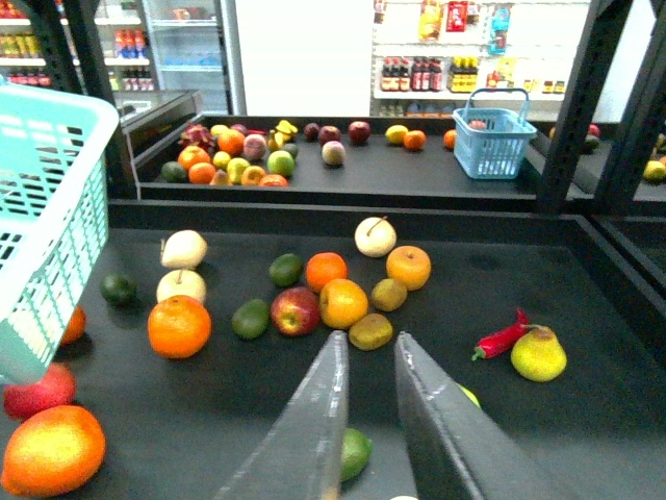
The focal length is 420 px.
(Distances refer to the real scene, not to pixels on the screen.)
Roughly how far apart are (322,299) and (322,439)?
643 mm

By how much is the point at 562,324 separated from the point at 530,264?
0.192m

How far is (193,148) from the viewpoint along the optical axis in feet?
4.201

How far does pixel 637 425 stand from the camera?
0.559m

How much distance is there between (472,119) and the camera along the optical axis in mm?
1495

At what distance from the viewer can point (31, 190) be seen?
51.1cm

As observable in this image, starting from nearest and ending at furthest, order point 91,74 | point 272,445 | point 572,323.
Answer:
point 272,445 < point 572,323 < point 91,74

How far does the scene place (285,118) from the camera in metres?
1.734

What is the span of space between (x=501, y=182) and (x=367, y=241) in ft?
2.072

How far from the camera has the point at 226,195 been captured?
1064mm

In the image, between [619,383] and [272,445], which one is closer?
[272,445]

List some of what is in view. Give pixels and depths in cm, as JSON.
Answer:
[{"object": "red chilli", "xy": [502, 335], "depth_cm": 66.1}, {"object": "pear", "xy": [539, 355], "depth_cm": 58.8}, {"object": "red apple", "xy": [293, 311], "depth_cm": 66.1}, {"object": "lime", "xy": [354, 453], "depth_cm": 47.3}]

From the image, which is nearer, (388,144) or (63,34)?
(63,34)

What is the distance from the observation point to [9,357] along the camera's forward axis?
0.331 metres

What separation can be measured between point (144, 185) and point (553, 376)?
100.4cm

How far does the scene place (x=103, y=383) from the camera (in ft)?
2.008

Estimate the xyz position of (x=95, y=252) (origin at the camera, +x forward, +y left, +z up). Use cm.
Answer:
(46.8, 27.0, 0.3)

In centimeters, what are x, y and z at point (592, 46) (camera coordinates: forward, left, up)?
(76.1, -48.2, 38.7)
